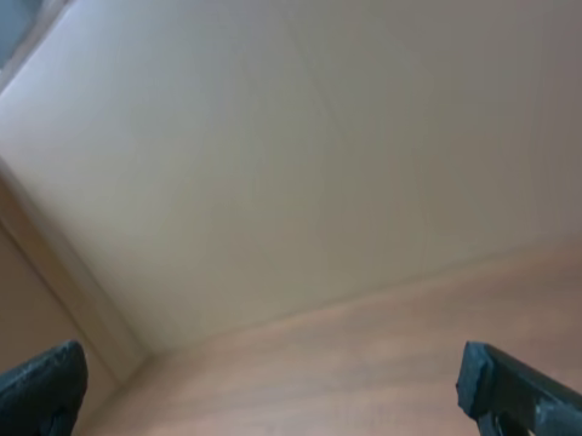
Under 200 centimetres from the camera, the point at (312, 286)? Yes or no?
Yes.
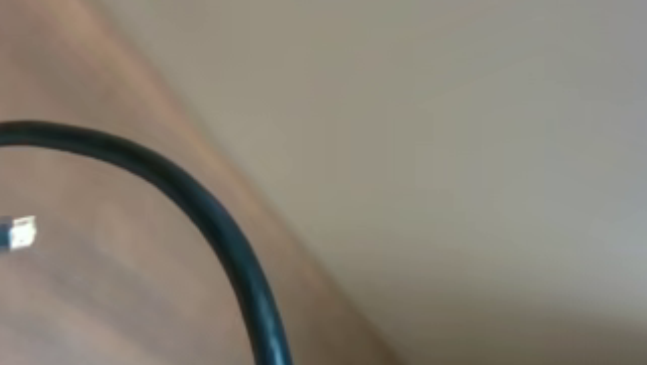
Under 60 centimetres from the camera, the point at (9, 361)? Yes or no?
Yes.
